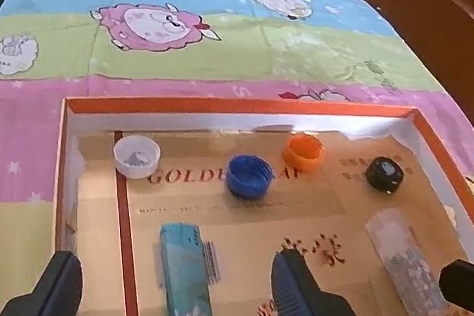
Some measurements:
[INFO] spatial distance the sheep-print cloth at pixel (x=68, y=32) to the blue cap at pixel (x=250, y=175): 0.243 metres.
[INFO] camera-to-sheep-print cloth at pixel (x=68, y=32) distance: 0.387 metres.
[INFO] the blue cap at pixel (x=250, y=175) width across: 0.030 metres.
